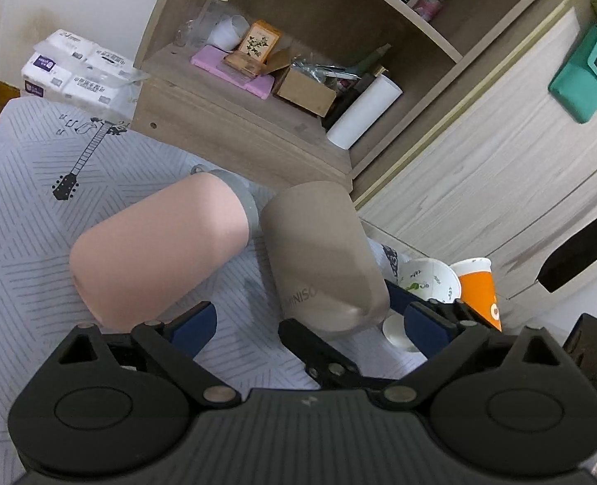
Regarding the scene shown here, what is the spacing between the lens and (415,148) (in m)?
0.48

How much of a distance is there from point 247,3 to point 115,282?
0.70 meters

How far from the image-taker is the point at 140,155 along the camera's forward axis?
219mm

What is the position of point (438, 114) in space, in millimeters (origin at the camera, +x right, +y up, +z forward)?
(230, 211, 439)

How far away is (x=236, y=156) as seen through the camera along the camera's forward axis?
0.54m

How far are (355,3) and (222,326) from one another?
2.298ft

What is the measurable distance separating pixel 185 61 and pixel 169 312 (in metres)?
0.51

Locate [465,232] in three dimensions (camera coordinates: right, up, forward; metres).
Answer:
(0.365, 0.020, 0.604)

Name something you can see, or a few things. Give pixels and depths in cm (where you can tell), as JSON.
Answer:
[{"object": "taupe cup", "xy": [325, 262], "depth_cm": 18.6}, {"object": "orange paper cup", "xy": [477, 284], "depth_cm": 31.1}, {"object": "cabinet door", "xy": [510, 164], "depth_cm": 45.7}, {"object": "white floral paper cup", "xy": [427, 281], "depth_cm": 26.8}, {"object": "cloth", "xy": [23, 193]}, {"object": "pink cup", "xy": [159, 247], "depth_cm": 14.0}]

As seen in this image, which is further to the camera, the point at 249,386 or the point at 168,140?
the point at 168,140

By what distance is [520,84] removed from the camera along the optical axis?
1.111 feet

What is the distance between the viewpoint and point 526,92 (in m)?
0.35

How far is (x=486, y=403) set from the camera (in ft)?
0.16

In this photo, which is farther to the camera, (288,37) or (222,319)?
(288,37)

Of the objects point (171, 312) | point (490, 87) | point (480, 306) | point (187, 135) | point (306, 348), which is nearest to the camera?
point (306, 348)

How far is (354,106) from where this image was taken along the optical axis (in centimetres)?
54.3

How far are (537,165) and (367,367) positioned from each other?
51.8 cm

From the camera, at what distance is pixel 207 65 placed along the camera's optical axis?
1.598ft
